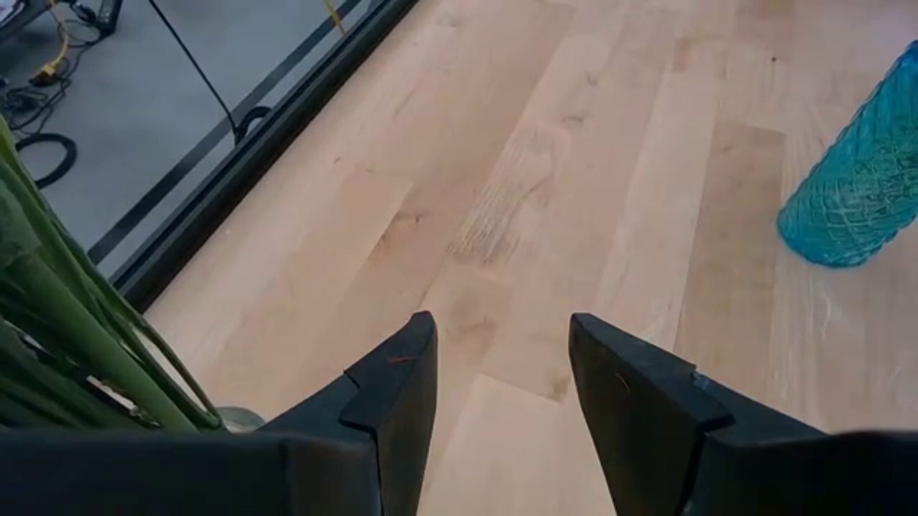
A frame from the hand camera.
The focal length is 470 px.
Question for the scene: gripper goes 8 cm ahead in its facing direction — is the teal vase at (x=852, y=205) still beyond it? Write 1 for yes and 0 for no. 1
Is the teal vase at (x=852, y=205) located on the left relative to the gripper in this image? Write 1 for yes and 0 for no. 0
